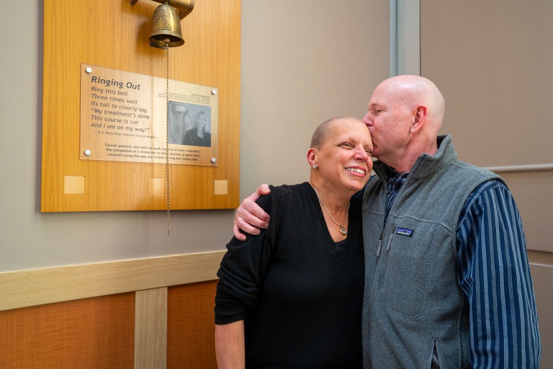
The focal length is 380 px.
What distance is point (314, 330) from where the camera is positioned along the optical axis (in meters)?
1.27

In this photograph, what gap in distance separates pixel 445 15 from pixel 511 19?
418 millimetres

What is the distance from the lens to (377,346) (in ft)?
4.06

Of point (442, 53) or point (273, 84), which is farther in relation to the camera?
point (442, 53)

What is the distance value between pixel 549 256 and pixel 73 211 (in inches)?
84.7

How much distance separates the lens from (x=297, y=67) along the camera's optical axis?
6.71ft

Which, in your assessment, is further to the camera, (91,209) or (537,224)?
(537,224)

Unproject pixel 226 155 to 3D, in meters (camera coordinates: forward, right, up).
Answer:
(1.73, -0.23, 0.13)

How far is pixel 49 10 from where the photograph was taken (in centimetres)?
133

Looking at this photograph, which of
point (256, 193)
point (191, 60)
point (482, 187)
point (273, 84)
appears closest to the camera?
point (482, 187)

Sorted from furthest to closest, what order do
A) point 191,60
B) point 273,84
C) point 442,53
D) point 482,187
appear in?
point 442,53 > point 273,84 > point 191,60 > point 482,187

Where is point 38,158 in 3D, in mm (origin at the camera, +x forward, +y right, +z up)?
(1333, -829, 89)

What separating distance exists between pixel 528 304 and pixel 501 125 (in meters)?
1.32

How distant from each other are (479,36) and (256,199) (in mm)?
1691

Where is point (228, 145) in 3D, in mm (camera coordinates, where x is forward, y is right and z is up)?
(1738, -217, 175)

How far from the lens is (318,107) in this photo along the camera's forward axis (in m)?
2.13

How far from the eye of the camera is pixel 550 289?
6.13 ft

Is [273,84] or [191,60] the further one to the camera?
[273,84]

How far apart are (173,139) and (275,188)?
0.51 metres

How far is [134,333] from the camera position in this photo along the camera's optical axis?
150 cm

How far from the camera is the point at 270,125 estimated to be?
1.94 metres

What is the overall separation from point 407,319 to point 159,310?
3.17ft

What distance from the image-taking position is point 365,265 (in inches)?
54.2
